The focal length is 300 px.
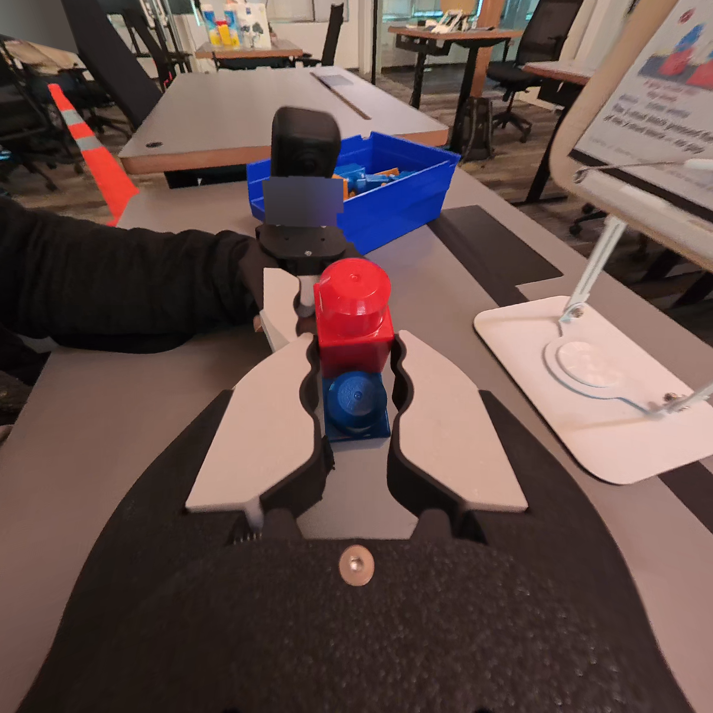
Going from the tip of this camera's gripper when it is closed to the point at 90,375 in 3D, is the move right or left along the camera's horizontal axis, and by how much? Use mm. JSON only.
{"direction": "left", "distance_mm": 297}

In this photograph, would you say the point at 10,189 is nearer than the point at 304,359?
No

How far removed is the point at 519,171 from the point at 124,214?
3.148 meters

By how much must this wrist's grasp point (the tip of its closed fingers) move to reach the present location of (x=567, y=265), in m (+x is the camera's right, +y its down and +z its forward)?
(0.330, -0.133, 0.322)

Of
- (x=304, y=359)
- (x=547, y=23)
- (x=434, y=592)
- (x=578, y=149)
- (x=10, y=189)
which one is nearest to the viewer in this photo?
(x=434, y=592)

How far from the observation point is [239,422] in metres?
0.082

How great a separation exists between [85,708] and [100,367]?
0.401m

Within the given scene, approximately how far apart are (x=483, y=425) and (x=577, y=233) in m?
2.461

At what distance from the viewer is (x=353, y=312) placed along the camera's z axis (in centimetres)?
10.5

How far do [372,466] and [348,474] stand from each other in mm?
22

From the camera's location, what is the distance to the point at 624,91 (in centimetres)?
24.3

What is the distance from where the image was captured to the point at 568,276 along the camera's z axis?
1.472 feet

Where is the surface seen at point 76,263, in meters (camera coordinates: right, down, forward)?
(-0.293, -0.097, 0.313)

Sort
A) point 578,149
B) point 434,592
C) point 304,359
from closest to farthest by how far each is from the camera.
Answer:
1. point 434,592
2. point 304,359
3. point 578,149

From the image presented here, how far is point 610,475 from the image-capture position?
0.255 metres

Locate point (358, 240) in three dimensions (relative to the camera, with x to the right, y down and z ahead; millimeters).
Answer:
(4, -176, 456)

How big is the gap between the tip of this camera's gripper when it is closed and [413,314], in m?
0.267

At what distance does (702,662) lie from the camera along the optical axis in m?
0.185

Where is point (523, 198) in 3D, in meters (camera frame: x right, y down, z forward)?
(1.273, -1.205, 2.287)

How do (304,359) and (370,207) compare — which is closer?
(304,359)

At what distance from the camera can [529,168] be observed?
2.717 m

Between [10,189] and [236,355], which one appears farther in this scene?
[10,189]

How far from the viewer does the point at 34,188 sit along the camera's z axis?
2.532 m

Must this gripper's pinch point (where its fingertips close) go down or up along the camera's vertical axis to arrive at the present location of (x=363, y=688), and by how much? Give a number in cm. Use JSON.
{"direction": "down", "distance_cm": 5.1}

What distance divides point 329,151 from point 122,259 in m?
0.260

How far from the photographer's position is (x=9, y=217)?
0.300 m

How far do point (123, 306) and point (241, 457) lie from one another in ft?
1.137
